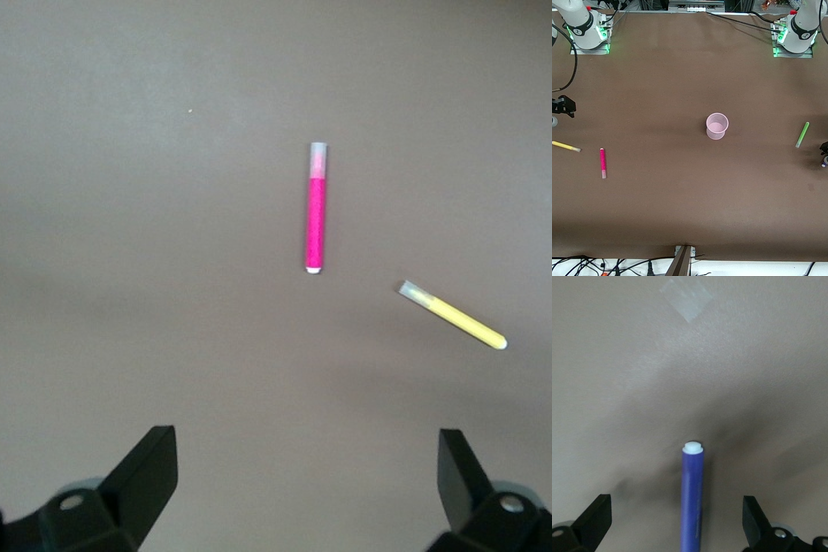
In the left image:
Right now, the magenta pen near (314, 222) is 32 centimetres from the gripper tips.
